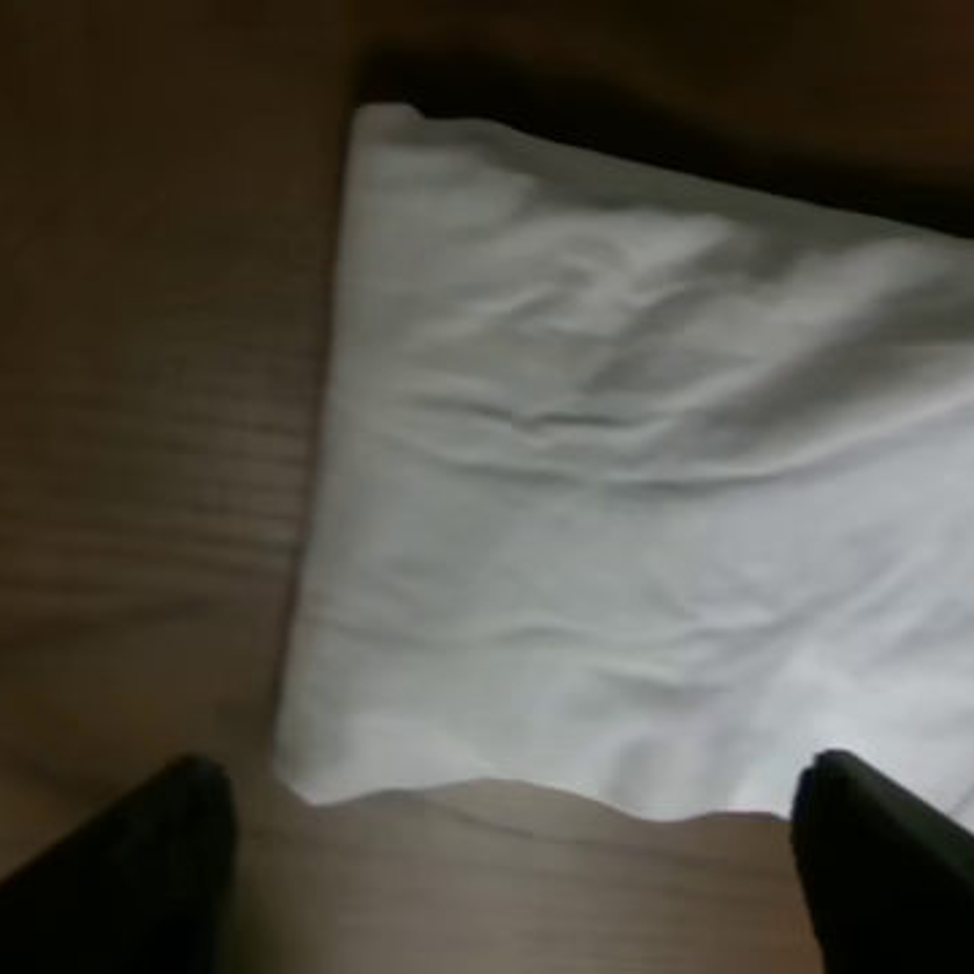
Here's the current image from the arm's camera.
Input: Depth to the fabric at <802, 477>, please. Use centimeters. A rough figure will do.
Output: 17 cm
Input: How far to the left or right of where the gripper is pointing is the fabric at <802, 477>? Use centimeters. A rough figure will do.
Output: 5 cm to the right
